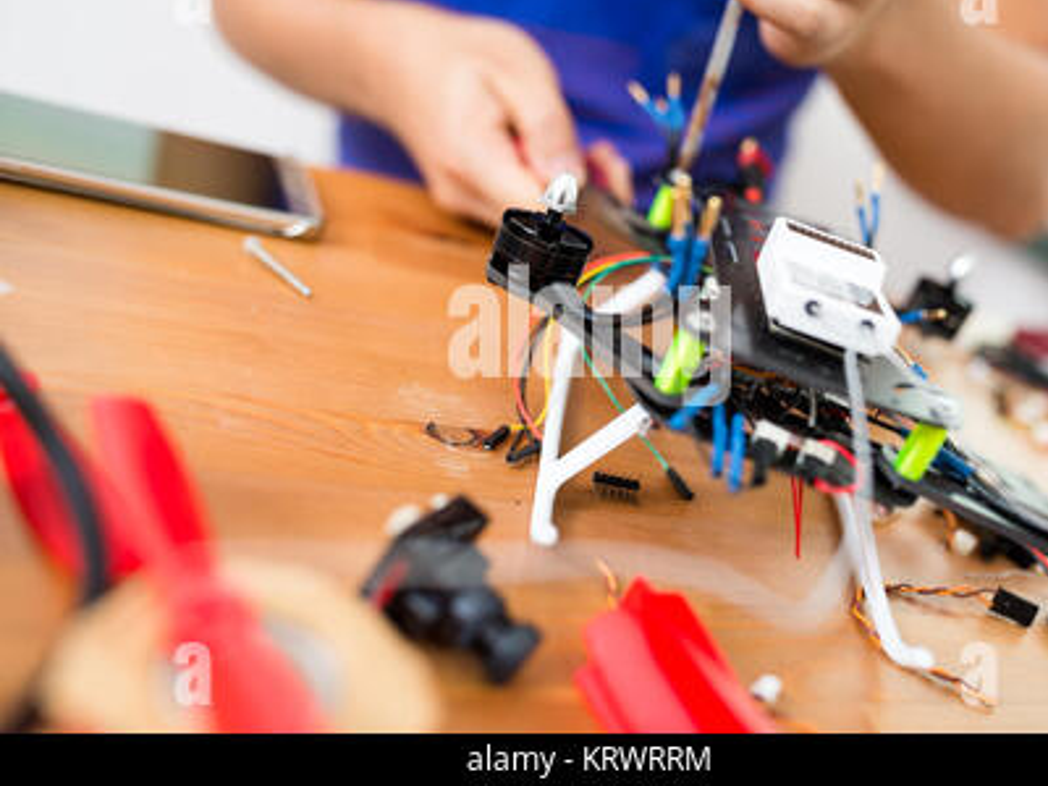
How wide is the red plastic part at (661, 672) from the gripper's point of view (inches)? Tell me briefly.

Around 1.3 inches, I'd say.

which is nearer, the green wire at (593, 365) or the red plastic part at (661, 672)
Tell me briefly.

Looks like the red plastic part.

